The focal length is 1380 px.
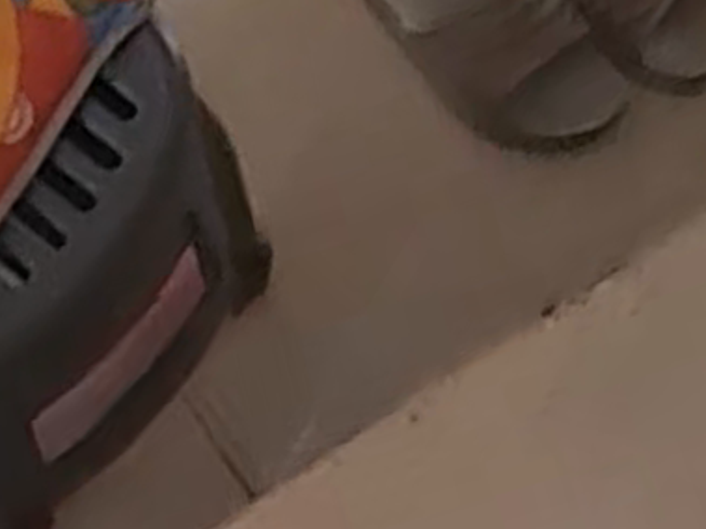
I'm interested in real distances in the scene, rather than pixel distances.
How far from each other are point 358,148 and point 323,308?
0.13 metres

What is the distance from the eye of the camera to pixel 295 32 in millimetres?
1106

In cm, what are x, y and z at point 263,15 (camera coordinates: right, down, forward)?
(-7.2, -19.7, 110.6)

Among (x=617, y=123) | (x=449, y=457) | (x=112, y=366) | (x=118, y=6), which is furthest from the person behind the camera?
(x=617, y=123)

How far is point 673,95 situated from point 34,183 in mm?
595

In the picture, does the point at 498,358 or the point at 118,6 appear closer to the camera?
the point at 498,358

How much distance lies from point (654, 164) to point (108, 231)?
554 millimetres

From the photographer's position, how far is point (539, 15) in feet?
3.58

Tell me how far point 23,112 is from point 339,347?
19.38 inches

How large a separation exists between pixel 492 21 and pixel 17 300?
0.54 meters

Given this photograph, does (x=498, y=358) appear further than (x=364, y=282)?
No

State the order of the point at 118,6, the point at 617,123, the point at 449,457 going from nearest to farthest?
the point at 449,457
the point at 118,6
the point at 617,123

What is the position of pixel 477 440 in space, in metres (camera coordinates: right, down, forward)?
(0.056, 0.080, 0.630)

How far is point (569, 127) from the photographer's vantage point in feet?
3.64

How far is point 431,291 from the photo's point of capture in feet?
3.73

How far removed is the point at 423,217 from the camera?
112.8 cm

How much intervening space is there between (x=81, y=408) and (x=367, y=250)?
0.36 m

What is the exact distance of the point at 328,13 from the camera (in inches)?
43.51

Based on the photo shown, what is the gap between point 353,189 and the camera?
1126 mm

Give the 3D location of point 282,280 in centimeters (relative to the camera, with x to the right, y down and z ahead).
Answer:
(-5.9, 1.3, 113.5)

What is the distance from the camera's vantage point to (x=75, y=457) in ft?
3.02

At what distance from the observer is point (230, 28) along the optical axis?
111.3 centimetres

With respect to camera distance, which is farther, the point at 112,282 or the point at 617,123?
the point at 617,123
